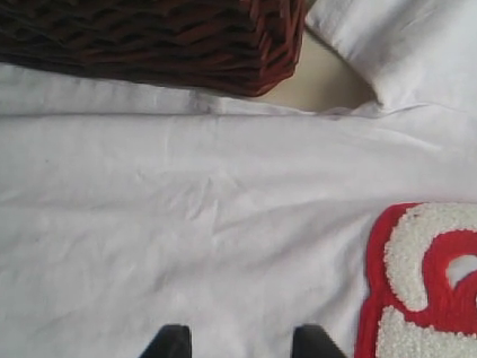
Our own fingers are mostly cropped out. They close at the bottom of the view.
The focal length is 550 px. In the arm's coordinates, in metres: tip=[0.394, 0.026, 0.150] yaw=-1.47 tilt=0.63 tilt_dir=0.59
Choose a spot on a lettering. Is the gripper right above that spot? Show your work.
Lettering: pixel (460, 300)
Spot straight below the gripper: (340, 336)
Error right in the picture ≈ 0.055 m
Error up in the picture ≈ 0.018 m
Picture right, in the arm's axes = (cos(yaw), sin(yaw)) = (cos(-1.47), sin(-1.47)) = (0.101, -0.995)
Picture up, in the arm's axes = (-sin(yaw), cos(yaw)) = (0.995, 0.101)
Move = error right × picture right + error up × picture up = 0.055 × (0.101, -0.995) + 0.018 × (0.995, 0.101) = (0.023, -0.053) m
Goal = tip + move = (0.394, 0.026) + (0.023, -0.053) = (0.417, -0.027) m
Length of the move = √(0.023² + (-0.053)²) = 0.058 m
Lined up (within 0.02 m)? 0.058 ≥ 0.02, so no
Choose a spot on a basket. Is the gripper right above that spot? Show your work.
Basket: pixel (107, 12)
Spot straight below the gripper: (340, 336)
Error right in the picture ≈ -0.093 m
Error up in the picture ≈ 0.144 m
Picture right, in the arm's axes = (cos(yaw), sin(yaw)) = (cos(-1.47), sin(-1.47)) = (0.101, -0.995)
Picture up, in the arm's axes = (-sin(yaw), cos(yaw)) = (0.995, 0.101)
Move = error right × picture right + error up × picture up = -0.093 × (0.101, -0.995) + 0.144 × (0.995, 0.101) = (0.134, 0.107) m
Goal = tip + move = (0.394, 0.026) + (0.134, 0.107) = (0.528, 0.133) m
Length of the move = √(0.134² + 0.107²) = 0.171 m
Lined up (within 0.02 m)? 0.171 ≥ 0.02, so no
